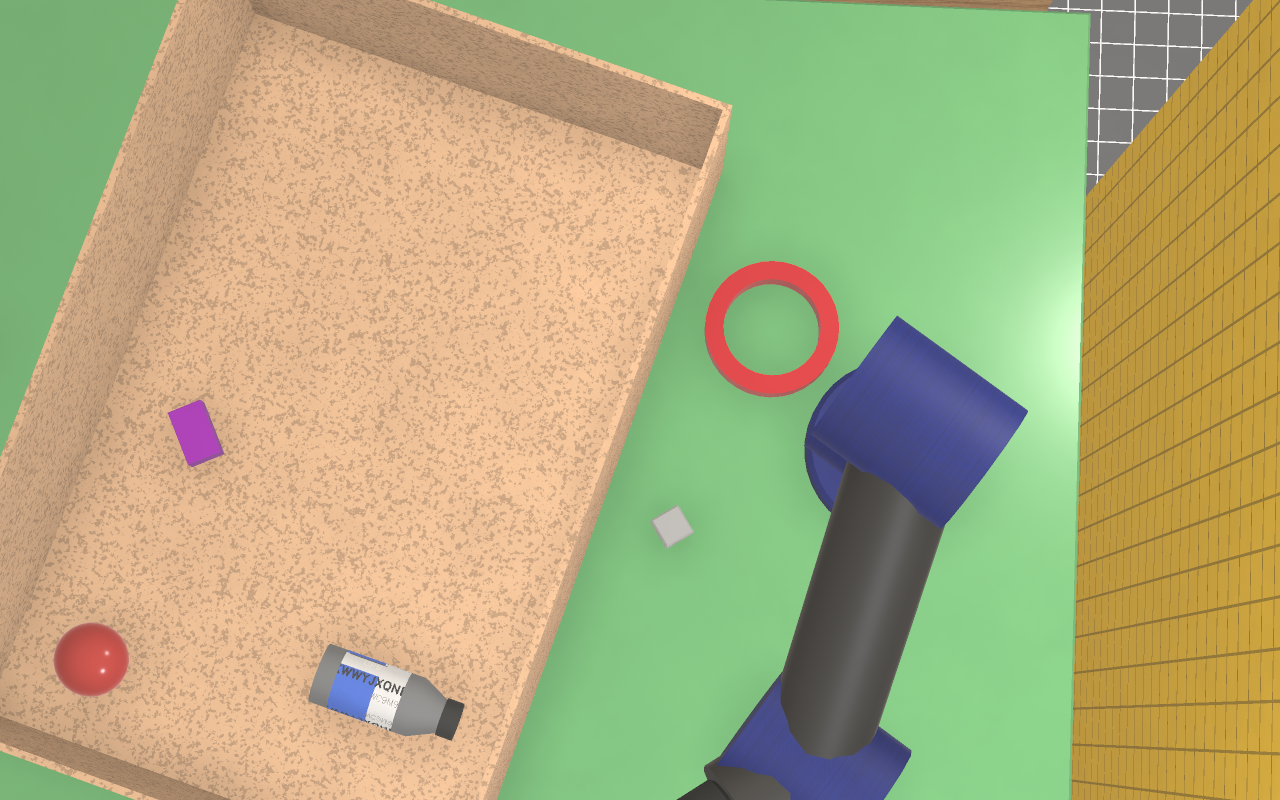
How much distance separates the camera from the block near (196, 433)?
The block near (196, 433) appears at a camera distance of 2.03 m.
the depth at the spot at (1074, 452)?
The distance from the camera to the spot at (1074, 452) is 2.05 m.
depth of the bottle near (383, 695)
The depth of the bottle near (383, 695) is 1.98 m.
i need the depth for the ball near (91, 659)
Judging by eye, the ball near (91, 659) is 1.97 m from the camera.
